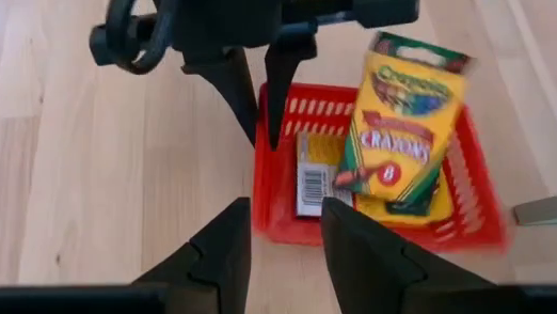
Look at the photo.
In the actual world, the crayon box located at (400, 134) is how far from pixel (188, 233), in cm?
About 17.0 centimeters
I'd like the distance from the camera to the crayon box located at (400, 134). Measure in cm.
About 22.7 centimeters
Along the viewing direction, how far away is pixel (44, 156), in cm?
About 28.1 centimeters
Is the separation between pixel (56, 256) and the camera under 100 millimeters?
No
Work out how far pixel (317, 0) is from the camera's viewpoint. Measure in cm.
About 18.8 centimeters
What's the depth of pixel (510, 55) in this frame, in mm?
About 335 millimeters
